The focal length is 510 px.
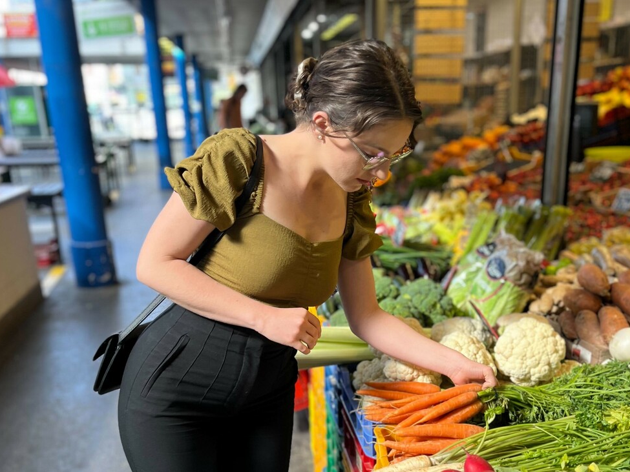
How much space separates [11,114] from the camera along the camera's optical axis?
20.9 m

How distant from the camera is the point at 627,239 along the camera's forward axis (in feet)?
10.1

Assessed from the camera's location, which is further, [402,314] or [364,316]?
[402,314]

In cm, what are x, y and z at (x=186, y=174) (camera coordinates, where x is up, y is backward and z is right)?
(14, -112, -28)

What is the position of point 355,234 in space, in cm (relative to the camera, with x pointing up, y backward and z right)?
(1, -142, 11)

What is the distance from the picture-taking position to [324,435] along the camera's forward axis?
2234 mm

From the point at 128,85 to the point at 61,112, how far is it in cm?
3123

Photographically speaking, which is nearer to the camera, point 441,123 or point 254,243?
point 254,243

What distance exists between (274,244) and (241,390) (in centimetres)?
38

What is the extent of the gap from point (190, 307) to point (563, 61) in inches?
118

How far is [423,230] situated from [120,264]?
4.19 m

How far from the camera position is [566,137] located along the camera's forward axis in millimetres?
3370

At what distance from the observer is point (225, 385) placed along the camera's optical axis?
4.06ft

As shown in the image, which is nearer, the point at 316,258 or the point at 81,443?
the point at 316,258

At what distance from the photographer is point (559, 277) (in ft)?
8.14

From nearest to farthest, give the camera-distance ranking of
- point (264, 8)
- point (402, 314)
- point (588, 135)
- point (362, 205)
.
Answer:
point (362, 205)
point (402, 314)
point (588, 135)
point (264, 8)

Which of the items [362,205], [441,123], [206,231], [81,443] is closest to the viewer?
[206,231]

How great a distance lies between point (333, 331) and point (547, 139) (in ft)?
7.81

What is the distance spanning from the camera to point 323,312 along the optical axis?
2562 mm

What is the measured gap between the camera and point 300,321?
1161mm

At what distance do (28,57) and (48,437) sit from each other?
24.2m

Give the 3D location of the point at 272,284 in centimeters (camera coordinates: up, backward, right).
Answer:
(-11, -121, -10)

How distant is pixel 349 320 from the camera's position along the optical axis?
1.57 meters
